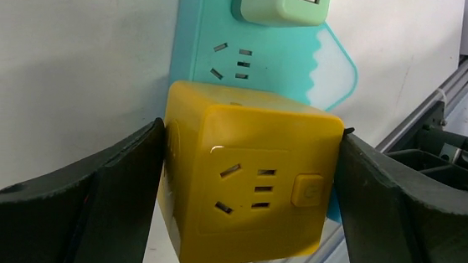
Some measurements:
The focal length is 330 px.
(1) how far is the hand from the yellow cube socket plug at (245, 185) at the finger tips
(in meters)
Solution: 0.036 m.
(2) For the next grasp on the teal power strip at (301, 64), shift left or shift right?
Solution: Right.
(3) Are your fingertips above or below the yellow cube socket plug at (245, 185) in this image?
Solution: Above.
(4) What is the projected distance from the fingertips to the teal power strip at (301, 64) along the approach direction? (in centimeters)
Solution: 6.0 cm.
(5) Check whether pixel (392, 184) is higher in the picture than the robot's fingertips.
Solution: No.
